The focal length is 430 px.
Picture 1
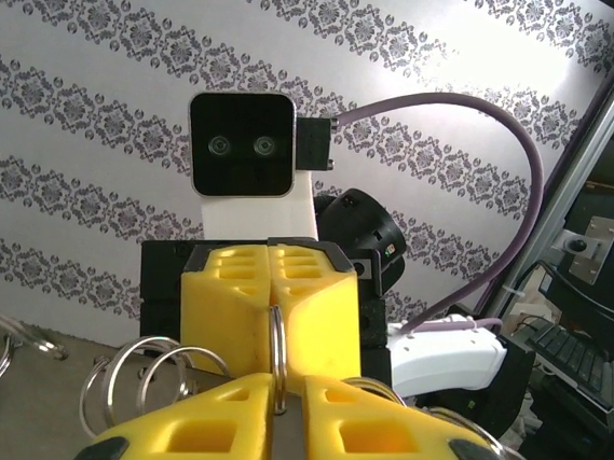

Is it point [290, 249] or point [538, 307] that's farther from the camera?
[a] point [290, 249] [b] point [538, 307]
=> b
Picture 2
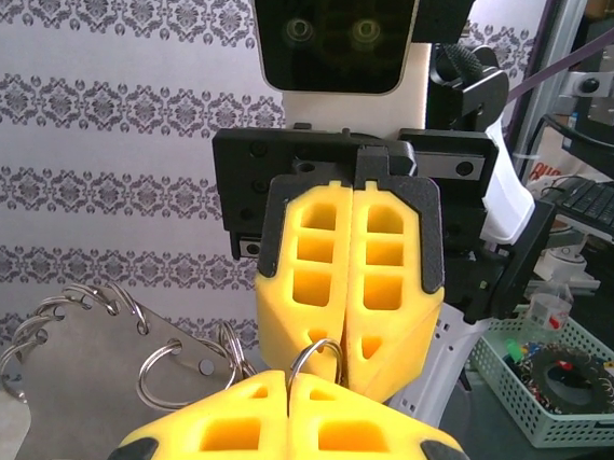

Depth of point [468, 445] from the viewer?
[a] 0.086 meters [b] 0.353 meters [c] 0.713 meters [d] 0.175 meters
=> c
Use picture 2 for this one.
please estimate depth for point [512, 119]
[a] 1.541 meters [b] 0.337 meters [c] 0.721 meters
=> c
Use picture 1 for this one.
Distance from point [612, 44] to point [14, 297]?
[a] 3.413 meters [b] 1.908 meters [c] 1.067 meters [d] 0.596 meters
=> c
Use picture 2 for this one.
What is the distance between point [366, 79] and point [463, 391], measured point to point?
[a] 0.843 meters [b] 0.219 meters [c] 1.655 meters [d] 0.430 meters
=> a
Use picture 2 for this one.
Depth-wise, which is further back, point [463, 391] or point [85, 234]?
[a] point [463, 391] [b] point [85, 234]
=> a
